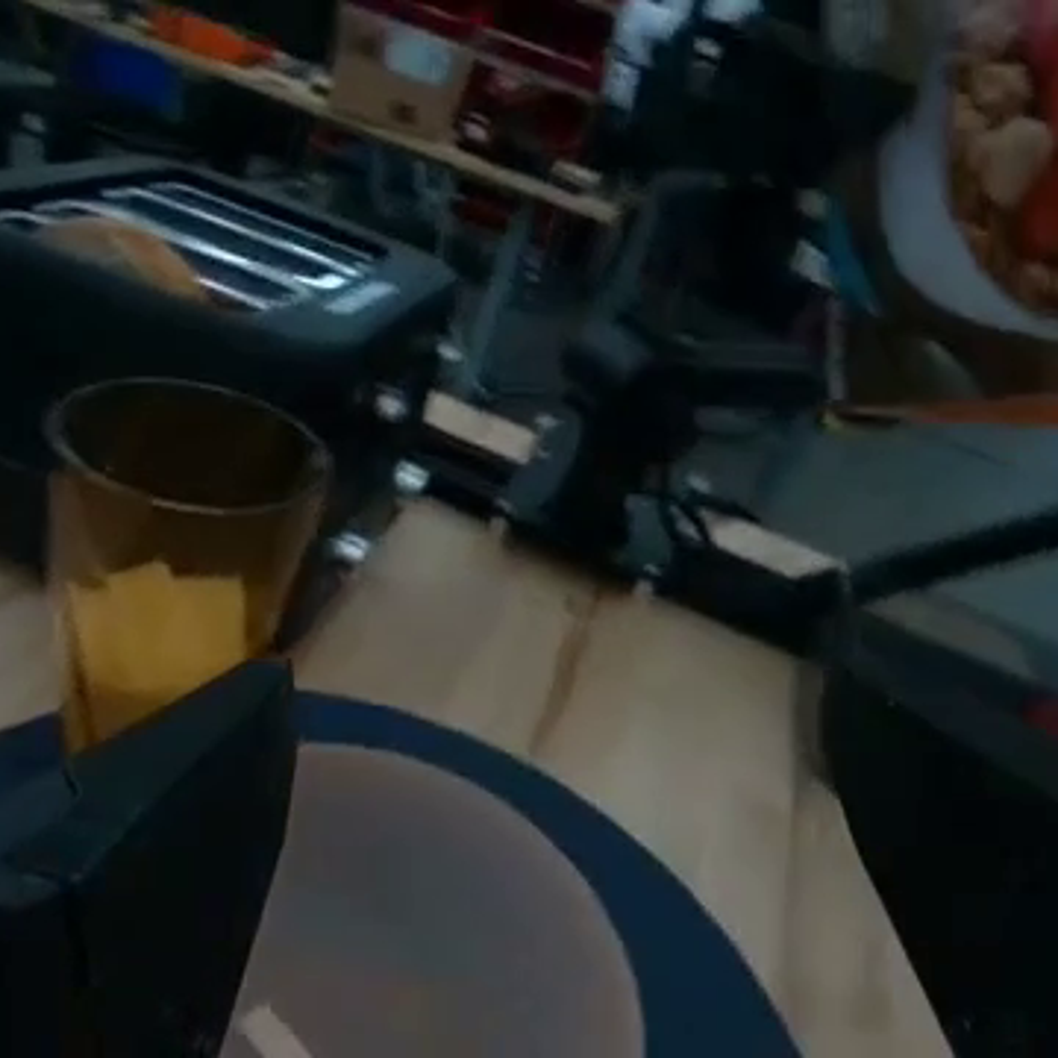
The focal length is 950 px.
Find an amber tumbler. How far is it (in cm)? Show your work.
Position in the image: (192, 480)
Endpoints: (48, 565), (298, 565)
Apparent span = 298 − 48 = 250 px
Real span ≈ 8.4 cm
Depth = focal length × real span / apparent span = 950 × 8.4 / 250 = 31.9 cm
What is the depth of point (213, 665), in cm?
33.2
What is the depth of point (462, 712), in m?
0.499
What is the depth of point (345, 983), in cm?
34.5
